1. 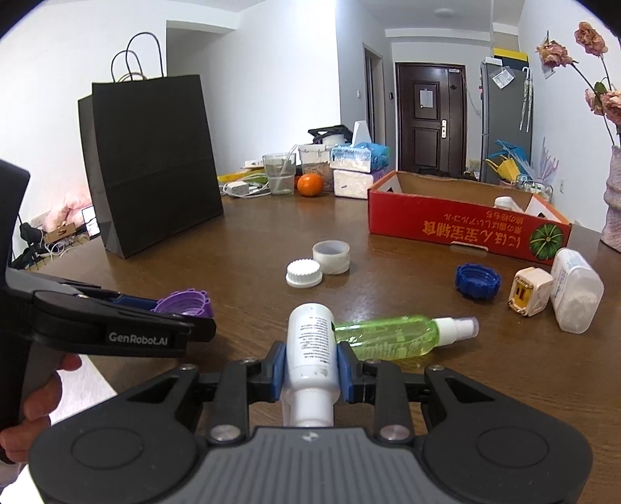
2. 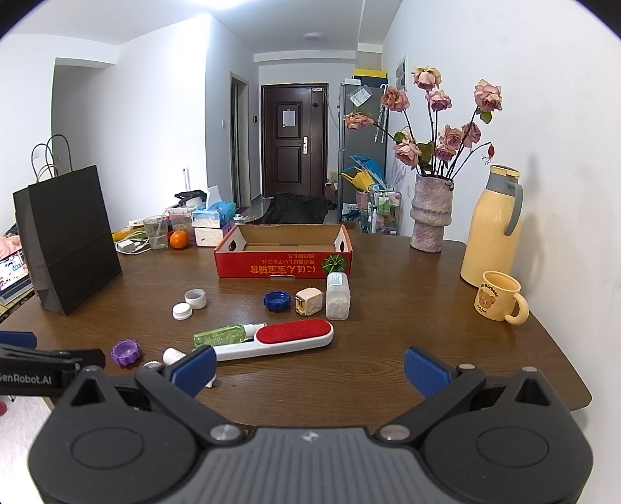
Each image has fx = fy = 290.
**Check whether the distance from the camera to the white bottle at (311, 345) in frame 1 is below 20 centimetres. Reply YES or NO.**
YES.

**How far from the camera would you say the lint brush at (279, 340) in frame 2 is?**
Roughly 44.9 centimetres.

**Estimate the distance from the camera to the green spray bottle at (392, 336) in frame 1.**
Roughly 20.2 centimetres.

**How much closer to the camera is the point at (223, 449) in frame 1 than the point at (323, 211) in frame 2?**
203.7 centimetres.

